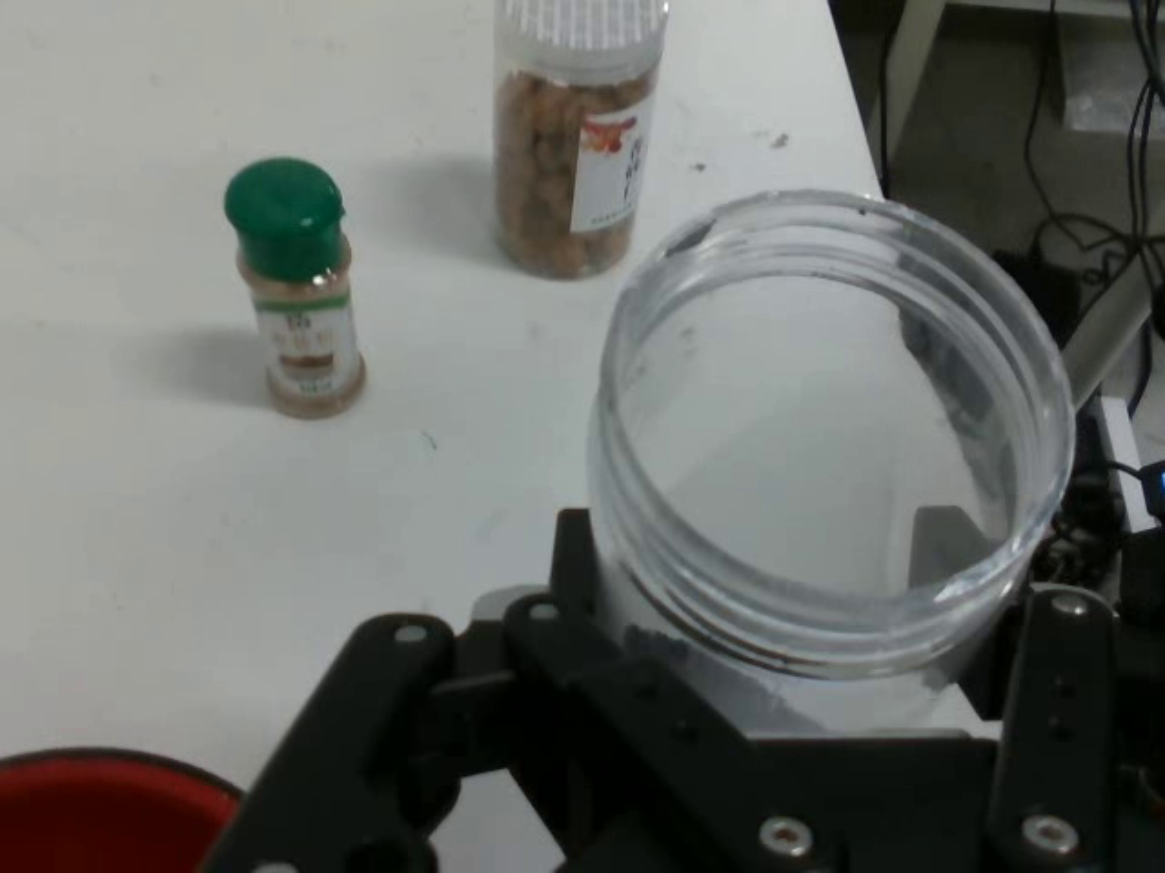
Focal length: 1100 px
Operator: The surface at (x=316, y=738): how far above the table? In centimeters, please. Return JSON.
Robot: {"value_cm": 23.5}
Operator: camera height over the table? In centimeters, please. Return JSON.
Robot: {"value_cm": 35.2}
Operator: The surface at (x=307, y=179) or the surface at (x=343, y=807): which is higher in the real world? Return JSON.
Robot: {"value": "surface at (x=343, y=807)"}
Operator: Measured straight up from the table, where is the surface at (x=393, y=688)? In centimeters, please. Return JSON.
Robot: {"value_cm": 23.0}
